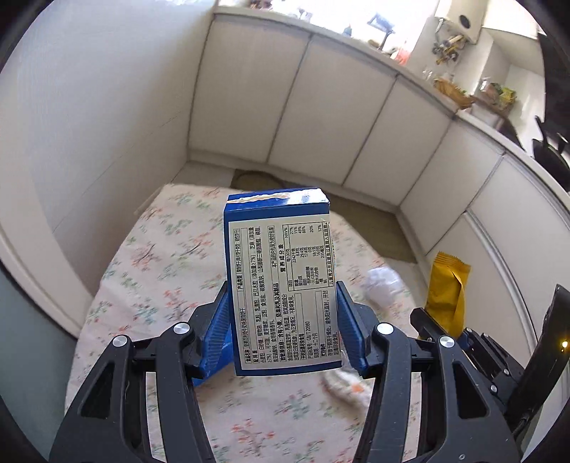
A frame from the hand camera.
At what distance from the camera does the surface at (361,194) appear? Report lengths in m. 1.134 meters
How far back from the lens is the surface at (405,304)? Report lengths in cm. 41.3 centimeters
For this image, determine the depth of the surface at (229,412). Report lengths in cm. 19.8 centimeters
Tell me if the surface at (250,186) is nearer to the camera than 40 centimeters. nope
